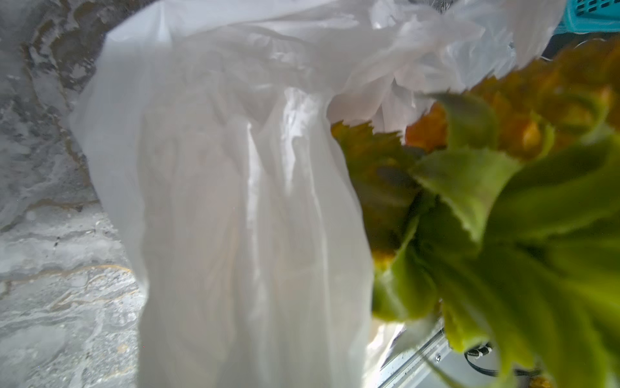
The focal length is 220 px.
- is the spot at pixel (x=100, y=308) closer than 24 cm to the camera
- yes
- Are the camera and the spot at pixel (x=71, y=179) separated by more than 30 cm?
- no
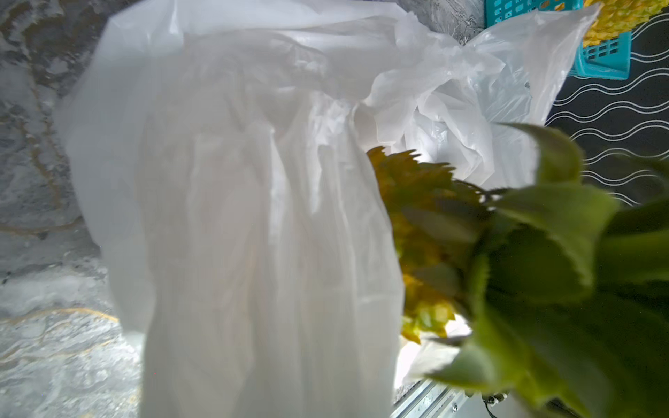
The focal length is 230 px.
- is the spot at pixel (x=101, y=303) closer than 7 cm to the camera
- no
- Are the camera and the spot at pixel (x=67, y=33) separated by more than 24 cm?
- no
